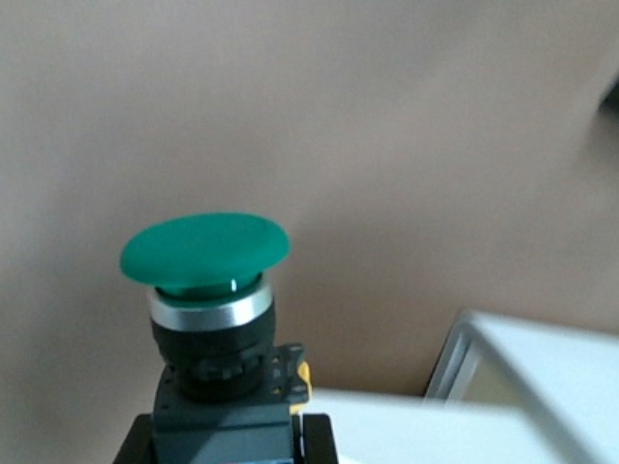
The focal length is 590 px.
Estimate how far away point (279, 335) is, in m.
0.35
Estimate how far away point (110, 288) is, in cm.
32.2
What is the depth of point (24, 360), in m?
0.33
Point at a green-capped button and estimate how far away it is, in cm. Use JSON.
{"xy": [201, 255], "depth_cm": 13.2}
